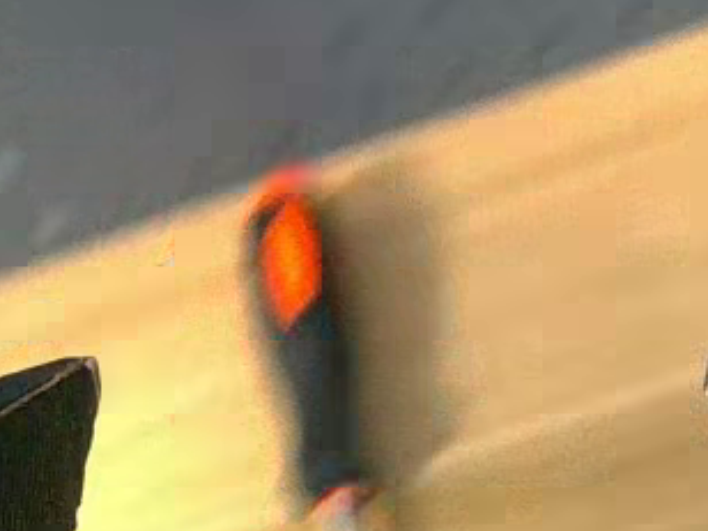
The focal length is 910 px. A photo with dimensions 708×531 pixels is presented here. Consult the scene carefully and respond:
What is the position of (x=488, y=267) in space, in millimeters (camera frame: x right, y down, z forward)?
(34, 1, 232)

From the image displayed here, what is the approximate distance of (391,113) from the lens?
0.269 meters

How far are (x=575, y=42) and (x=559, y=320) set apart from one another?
9.2 cm

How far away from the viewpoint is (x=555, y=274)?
8.91 inches

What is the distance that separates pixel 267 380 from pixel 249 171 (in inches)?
2.90

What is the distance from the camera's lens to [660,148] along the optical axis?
23.8 centimetres

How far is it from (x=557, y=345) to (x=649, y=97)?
0.078 metres

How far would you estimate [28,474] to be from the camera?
3.15 inches

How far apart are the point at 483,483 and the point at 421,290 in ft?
0.180

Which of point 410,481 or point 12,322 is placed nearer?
point 410,481

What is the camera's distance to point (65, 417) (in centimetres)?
9.1

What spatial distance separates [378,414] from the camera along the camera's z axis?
215mm

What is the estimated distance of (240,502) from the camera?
21.0 centimetres

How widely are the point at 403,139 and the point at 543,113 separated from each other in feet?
0.132

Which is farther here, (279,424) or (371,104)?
(371,104)

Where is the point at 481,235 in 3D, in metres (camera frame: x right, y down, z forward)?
(0.033, -0.008, 0.238)

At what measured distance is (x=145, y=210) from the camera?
0.278m

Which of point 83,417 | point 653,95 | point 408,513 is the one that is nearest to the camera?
point 83,417

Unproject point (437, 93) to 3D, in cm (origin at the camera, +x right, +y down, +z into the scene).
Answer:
(2.4, -5.0, 26.8)

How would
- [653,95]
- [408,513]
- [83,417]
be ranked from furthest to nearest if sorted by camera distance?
[653,95] > [408,513] > [83,417]

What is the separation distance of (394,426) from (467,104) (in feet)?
0.341

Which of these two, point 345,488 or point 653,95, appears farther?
point 653,95

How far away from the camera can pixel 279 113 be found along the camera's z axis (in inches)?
10.27
